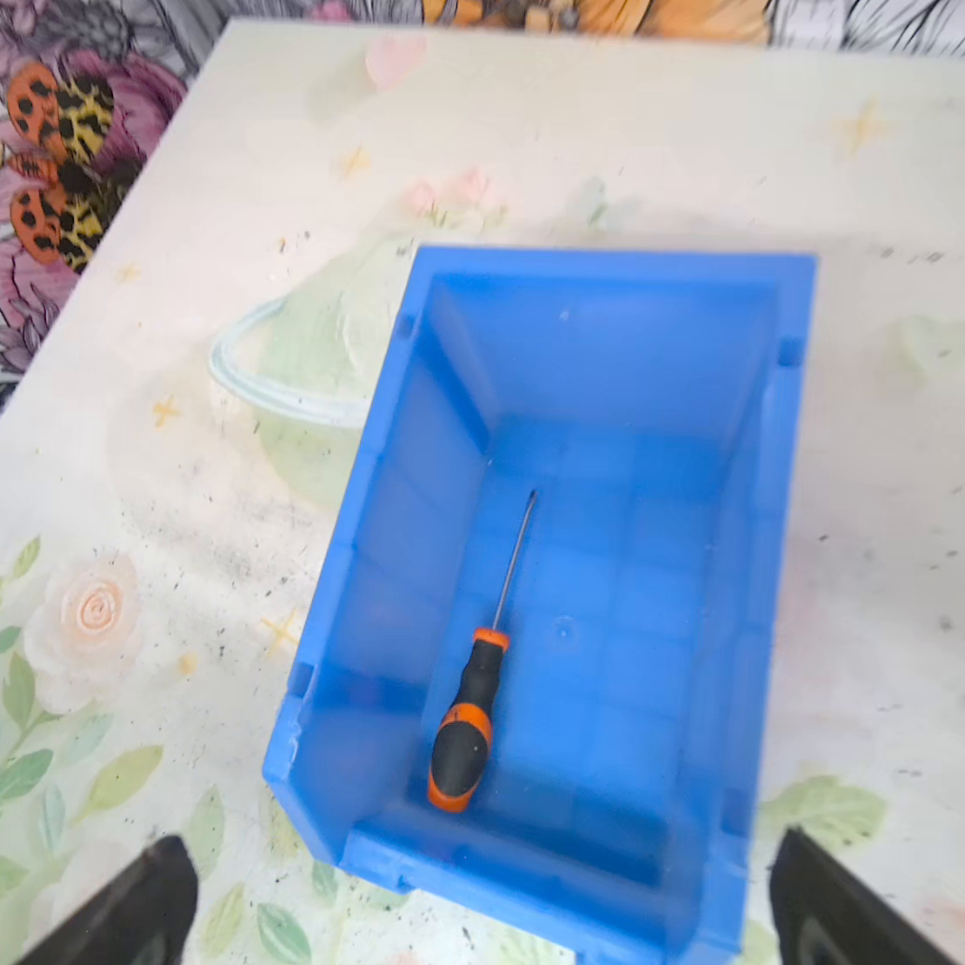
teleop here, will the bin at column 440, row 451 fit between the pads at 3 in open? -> Nope.
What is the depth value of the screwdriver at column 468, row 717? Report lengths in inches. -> 11.0 in.
